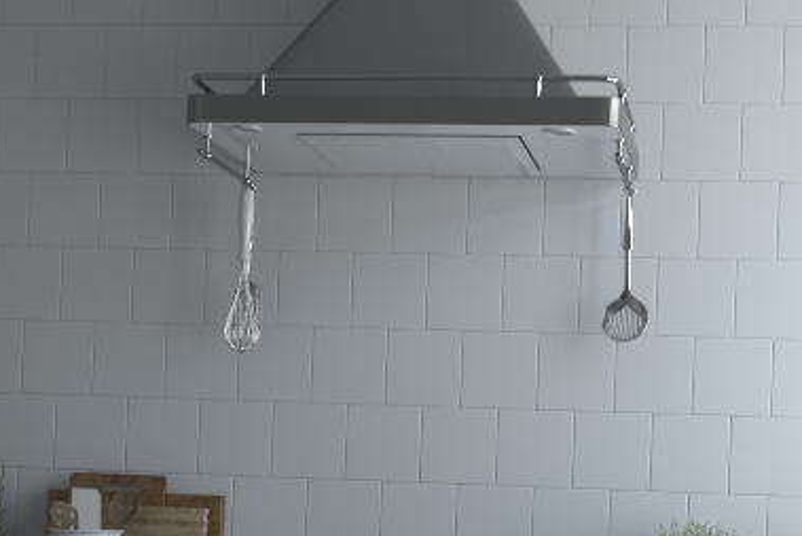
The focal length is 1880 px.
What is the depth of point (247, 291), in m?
4.065
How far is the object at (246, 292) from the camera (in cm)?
404.4
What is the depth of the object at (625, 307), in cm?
394.8
